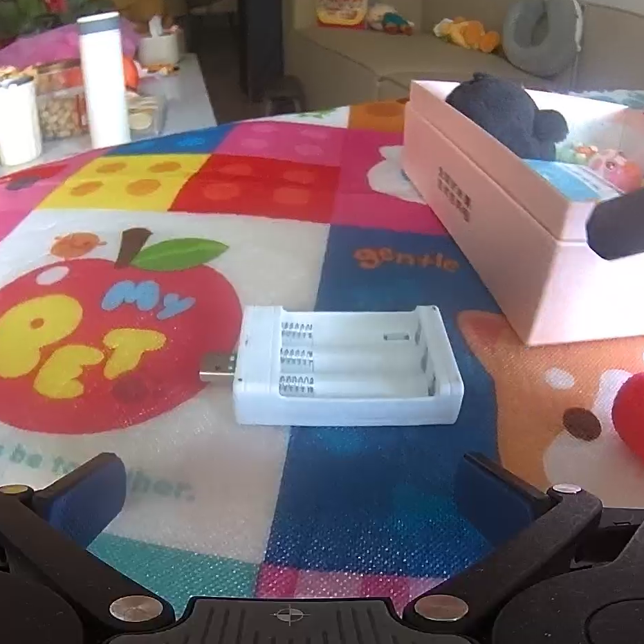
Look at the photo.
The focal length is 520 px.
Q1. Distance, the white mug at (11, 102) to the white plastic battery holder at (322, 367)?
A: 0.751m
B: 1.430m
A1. A

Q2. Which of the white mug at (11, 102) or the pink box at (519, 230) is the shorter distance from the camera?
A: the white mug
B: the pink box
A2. B

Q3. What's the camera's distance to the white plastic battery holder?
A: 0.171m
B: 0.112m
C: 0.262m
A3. A

